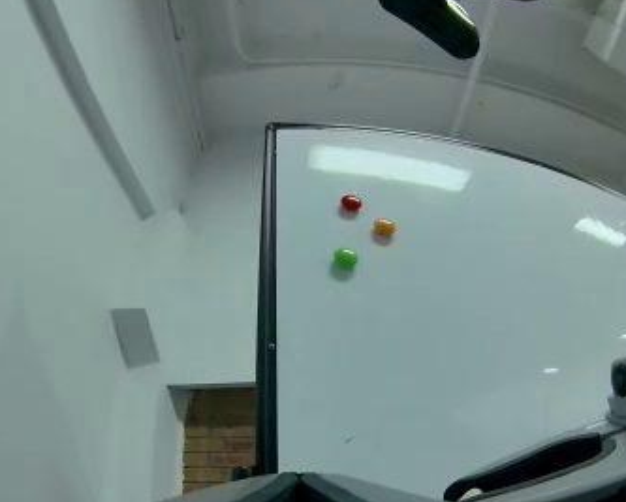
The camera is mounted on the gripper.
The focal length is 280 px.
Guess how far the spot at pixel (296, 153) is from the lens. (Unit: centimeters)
The range from the camera to the spot at pixel (296, 153) is 49.1 centimeters.
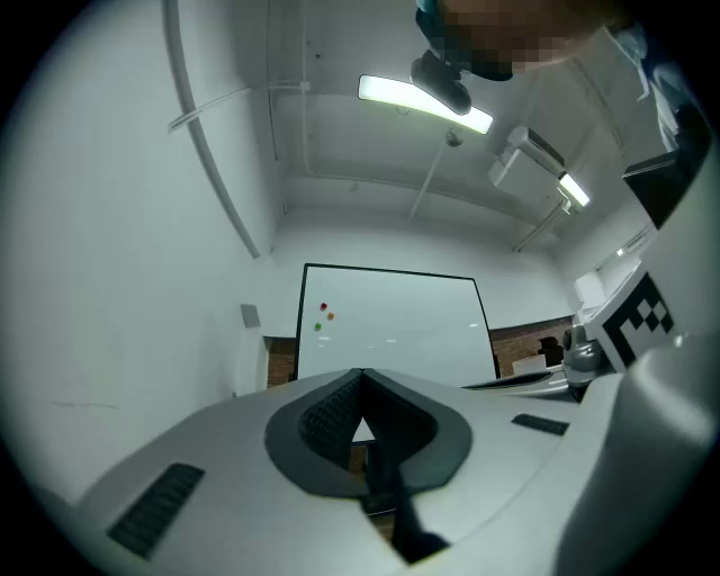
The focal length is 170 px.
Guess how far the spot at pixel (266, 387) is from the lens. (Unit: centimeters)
The range from the camera to the spot at pixel (266, 387) is 126.9 centimeters.
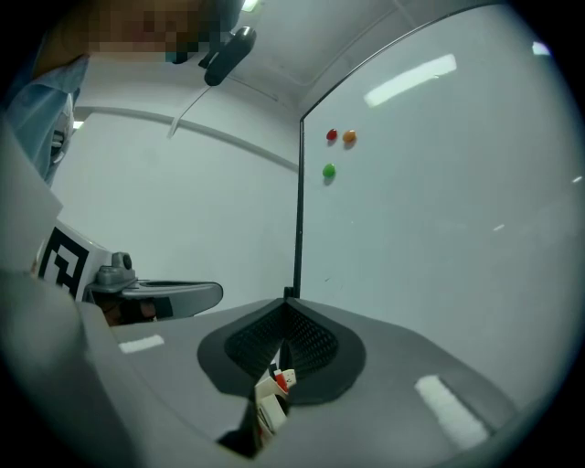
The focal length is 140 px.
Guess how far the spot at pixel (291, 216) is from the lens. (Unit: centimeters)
The range from the camera to the spot at pixel (291, 216) is 109.2 centimeters.
